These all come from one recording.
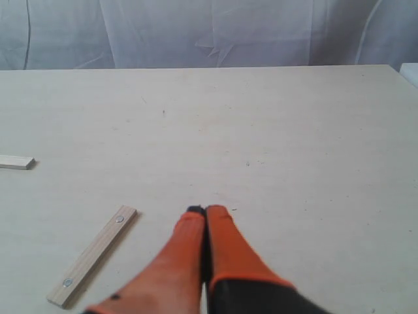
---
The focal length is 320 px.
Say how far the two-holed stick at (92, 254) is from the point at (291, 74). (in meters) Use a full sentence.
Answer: Measured point to point, the two-holed stick at (92, 254) and the point at (291, 74) are 0.483 meters apart.
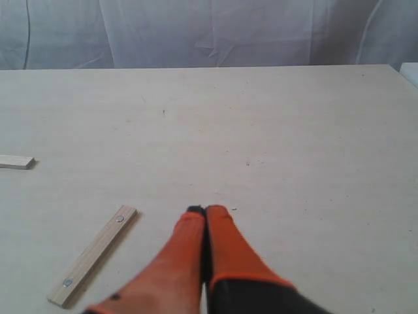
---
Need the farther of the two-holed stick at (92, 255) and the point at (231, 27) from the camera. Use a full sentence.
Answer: Between the two-holed stick at (92, 255) and the point at (231, 27), the one lying at greater depth is the point at (231, 27).
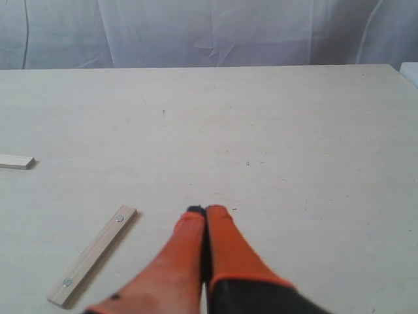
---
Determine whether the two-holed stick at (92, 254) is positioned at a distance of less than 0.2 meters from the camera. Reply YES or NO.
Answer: NO
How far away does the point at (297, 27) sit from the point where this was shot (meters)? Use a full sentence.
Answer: The point at (297, 27) has a depth from the camera of 0.707 meters.
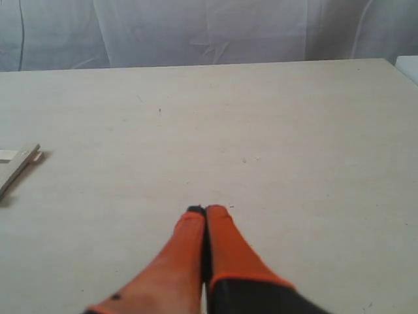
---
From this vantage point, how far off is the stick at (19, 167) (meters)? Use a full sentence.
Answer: The z-distance from the camera to the stick at (19, 167) is 0.408 meters.
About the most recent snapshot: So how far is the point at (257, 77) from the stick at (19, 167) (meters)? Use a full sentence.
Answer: From the point at (257, 77) to the stick at (19, 167) it is 0.414 meters.
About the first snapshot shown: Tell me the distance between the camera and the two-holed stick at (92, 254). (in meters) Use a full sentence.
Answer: Relative to the camera, the two-holed stick at (92, 254) sits at a depth of 0.305 meters.
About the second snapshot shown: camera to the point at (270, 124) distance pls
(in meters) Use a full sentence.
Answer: The z-distance from the camera to the point at (270, 124) is 0.486 meters.
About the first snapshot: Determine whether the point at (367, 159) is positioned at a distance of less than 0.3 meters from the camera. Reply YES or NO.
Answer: NO
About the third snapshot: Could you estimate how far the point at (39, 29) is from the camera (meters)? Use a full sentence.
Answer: Looking through the camera, the point at (39, 29) is about 0.762 meters away.
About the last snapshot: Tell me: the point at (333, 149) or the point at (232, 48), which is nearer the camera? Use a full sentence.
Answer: The point at (333, 149) and the point at (232, 48) differ in depth, and the closer of them is the point at (333, 149).
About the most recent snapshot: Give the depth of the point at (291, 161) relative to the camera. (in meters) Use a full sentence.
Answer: Looking through the camera, the point at (291, 161) is about 0.408 meters away.
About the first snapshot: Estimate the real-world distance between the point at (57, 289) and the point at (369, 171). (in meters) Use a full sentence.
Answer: The point at (369, 171) lies at a distance from the point at (57, 289) of about 0.359 meters.
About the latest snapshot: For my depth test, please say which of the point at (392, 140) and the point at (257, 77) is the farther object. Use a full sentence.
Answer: Ranking the point at (392, 140) and the point at (257, 77) by depth, the farther comes out as the point at (257, 77).
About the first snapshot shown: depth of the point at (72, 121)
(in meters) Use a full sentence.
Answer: From where the picture was taken, the point at (72, 121) is about 0.511 meters away.
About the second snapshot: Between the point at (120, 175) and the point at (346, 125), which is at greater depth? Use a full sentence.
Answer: For the point at (120, 175) versus the point at (346, 125), the deeper object is the point at (346, 125).
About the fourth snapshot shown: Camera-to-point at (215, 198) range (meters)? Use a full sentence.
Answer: The point at (215, 198) has a depth from the camera of 0.364 meters.
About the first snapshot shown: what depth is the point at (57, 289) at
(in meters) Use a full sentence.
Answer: The camera depth at the point at (57, 289) is 0.279 meters.
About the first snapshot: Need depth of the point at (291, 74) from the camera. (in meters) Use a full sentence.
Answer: Looking through the camera, the point at (291, 74) is about 0.628 meters away.
